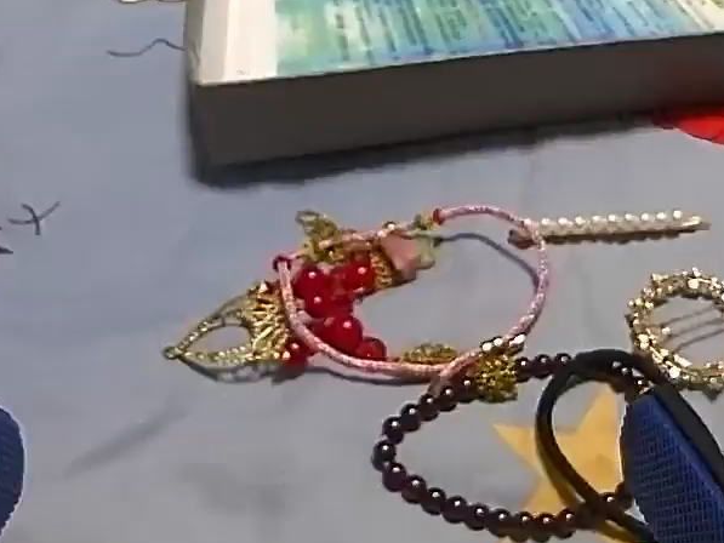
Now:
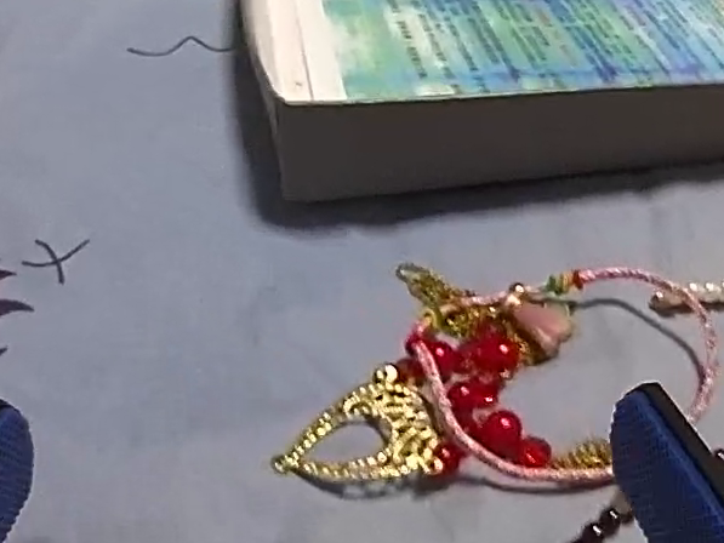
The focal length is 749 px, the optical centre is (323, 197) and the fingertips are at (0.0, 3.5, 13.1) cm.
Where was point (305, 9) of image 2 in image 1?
[257, 8]
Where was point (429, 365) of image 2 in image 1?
[289, 280]
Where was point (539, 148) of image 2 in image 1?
[431, 111]
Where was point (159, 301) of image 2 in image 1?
[106, 244]
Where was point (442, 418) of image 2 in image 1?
[293, 319]
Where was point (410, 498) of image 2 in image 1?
[269, 383]
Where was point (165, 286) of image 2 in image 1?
[112, 234]
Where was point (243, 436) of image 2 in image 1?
[147, 336]
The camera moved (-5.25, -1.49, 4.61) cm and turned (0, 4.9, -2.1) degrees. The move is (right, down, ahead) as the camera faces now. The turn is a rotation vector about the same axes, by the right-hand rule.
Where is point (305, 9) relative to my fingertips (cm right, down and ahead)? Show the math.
Match in image 1: (257, 8)
Lens distortion: small
Corrected for the turn = (257, 8) rotated by (0, -4.9, 2.1) degrees = (199, 2)
Disparity in x = 199 - 305 = -106 px
Pixels from centre = 199 - 323 = -124 px
Depth = (focal length · move right - pixels from centre · move ahead) / disparity = (749 · (-5.25) - (-124) · 4.61) / (-106) = (-3932.25 - (-571.64)) / (-106) = -3360.61 / (-106) = 31.7 cm
Right of the camera = (x - centre x) · depth / focal length = (305 - 323) · 31.7 / 749 = -0.8 cm
Down from the camera = (y - centre y) · depth / focal length = (9 - 197) · 31.7 / 749 = -8.0 cm
Offset = (right, down, depth) - fingertips = (-0.8, -8.0, 31.7) - (0.0, 3.5, 13.1) = (-0.8, -11.5, 18.6) cm
Would closing now pinch that exact spot? no
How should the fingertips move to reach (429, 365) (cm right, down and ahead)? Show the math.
Match in image 1: (289, 280)
Lens distortion: small
Corrected for the turn = (289, 280) rotated by (0, -4.9, 2.1) degrees = (221, 278)
Disparity in x = 221 - 429 = -208 px
Pixels from centre = 221 - 323 = -102 px
Depth = (focal length · move right - pixels from centre · move ahead) / disparity = (749 · (-5.25) - (-102) · 4.61) / (-208) = (-3932.25 - (-470.22)) / (-208) = -3462.03 / (-208) = 16.6 cm
Right of the camera = (x - centre x) · depth / focal length = (429 - 323) · 16.6 / 749 = 2.3 cm
Down from the camera = (y - centre y) · depth / focal length = (365 - 197) · 16.6 / 749 = 3.7 cm
Offset = (right, down, depth) - fingertips = (2.3, 3.7, 16.6) - (0.0, 3.5, 13.1) = (2.3, 0.2, 3.5) cm
Would closing now pinch that exact spot? no
